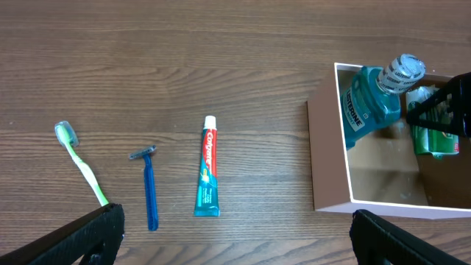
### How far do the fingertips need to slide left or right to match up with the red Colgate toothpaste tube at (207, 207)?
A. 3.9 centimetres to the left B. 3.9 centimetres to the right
A.

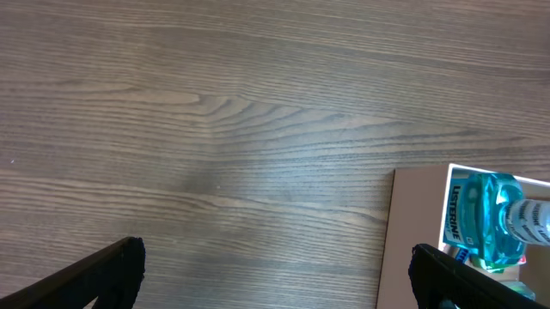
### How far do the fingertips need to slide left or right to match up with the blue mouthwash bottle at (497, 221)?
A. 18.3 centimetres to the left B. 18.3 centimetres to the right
B.

